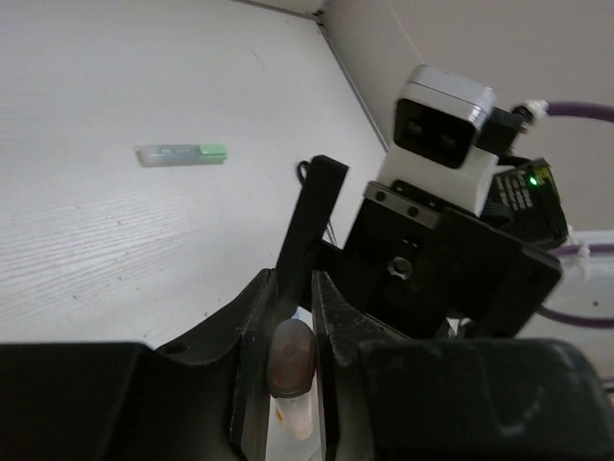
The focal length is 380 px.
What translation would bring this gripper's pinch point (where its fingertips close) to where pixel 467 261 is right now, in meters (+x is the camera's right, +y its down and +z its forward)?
(0.088, -0.003, 0.046)

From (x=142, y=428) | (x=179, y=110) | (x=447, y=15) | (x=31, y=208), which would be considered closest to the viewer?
(x=142, y=428)

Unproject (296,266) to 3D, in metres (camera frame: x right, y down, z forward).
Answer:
(-0.007, 0.016, 0.202)

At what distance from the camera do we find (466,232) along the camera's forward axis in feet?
0.632

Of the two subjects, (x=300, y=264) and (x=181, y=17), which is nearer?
(x=300, y=264)

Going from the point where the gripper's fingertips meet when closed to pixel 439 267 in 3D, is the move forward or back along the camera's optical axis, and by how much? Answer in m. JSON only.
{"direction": "forward", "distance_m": 0.054}

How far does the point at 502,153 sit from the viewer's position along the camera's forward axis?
0.607ft

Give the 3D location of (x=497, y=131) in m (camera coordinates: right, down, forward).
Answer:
(0.089, -0.050, 0.176)

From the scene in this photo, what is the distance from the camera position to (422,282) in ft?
0.692

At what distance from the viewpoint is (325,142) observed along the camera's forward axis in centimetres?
70.7

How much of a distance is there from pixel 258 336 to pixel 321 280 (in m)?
0.041

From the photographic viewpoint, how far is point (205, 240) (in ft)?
1.504

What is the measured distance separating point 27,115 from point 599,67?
2.734ft

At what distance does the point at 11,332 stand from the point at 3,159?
16.3 centimetres

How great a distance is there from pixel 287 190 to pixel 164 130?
0.197 m

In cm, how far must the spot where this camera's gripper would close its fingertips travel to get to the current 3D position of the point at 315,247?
6.1

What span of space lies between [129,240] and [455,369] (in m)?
0.419

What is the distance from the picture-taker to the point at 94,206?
0.387 metres

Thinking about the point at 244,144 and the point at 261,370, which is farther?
the point at 244,144

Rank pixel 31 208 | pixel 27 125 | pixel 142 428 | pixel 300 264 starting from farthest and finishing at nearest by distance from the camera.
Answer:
pixel 27 125, pixel 31 208, pixel 300 264, pixel 142 428

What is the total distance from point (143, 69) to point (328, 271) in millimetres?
427

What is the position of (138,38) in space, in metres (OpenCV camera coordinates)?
(-0.235, -0.270, 0.509)

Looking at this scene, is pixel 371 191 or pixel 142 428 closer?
pixel 142 428

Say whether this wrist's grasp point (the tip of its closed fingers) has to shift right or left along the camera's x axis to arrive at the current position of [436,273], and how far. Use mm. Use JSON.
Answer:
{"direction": "right", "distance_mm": 75}

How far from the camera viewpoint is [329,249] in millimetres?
229

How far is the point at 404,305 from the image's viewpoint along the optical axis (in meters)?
0.224

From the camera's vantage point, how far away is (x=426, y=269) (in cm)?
20.7
